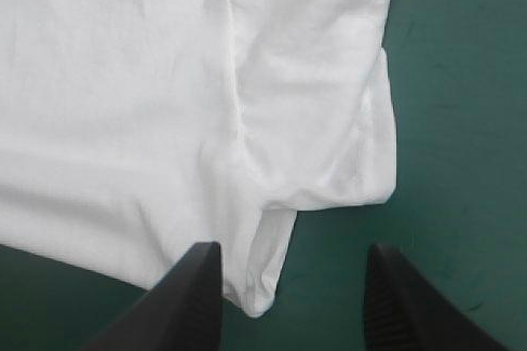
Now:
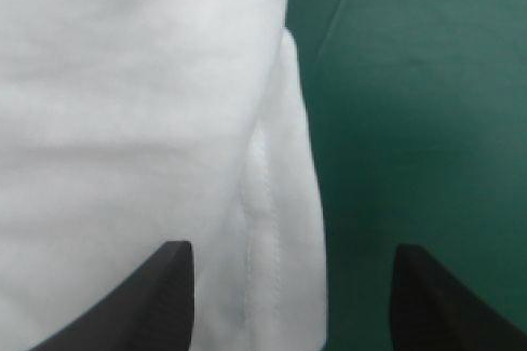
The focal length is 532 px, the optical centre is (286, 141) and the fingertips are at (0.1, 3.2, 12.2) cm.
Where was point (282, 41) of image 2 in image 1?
[380, 51]
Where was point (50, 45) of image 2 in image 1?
[295, 40]
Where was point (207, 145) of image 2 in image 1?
[346, 85]
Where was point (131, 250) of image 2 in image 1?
[309, 133]
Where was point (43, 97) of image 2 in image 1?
[287, 61]
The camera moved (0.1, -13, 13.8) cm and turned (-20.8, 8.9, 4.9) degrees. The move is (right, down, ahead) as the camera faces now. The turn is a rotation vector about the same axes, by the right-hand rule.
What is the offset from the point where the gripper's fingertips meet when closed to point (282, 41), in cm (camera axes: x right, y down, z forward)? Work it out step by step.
In image 1: (380, 51)
Lens distortion: small
With the camera's turn undone = (380, 51) rotated by (20.8, -8.9, -4.9) degrees = (285, -173)
Shift in y = -173 - 41 = -214 px
Pixels from centre = -173 - 141 = -314 px
Depth = (focal length × move down - pixels from centre × move ahead) / shift = (532 × (-13) - (-314) × 13.8) / (-214) = (-6916 - (-4333.2)) / (-214) = -2582.8 / (-214) = 12.1 cm
Right of the camera = (x - centre x) × depth / focal length = (282 - 286) × 12.1 / 532 = -0.1 cm
Down from the camera = (y - centre y) × depth / focal length = (41 - 141) × 12.1 / 532 = -2.3 cm
From the fingertips = (right, down, depth) - fingertips = (-0.1, -2.3, 12.1) - (0.1, 3.2, 12.2) = (-0.2, -5.5, -0.1) cm
Is that point where the fingertips would close? no
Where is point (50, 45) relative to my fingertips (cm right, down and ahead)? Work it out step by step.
In image 1: (295, 40)
Lens distortion: small
With the camera's turn undone = (295, 40) rotated by (20.8, -8.9, -4.9) degrees = (186, -185)
Shift in y = -185 - 45 = -230 px
Pixels from centre = -185 - 141 = -326 px
Depth = (focal length × move down - pixels from centre × move ahead) / shift = (532 × (-13) - (-326) × 13.8) / (-230) = (-6916 - (-4498.8)) / (-230) = -2417.2 / (-230) = 10.5 cm
Right of the camera = (x - centre x) × depth / focal length = (50 - 286) × 10.5 / 532 = -4.7 cm
Down from the camera = (y - centre y) × depth / focal length = (45 - 141) × 10.5 / 532 = -1.9 cm
From the fingertips = (right, down, depth) - fingertips = (-4.7, -1.9, 10.5) - (0.1, 3.2, 12.2) = (-4.8, -5.1, -1.7) cm
Is that point where the fingertips would close? no
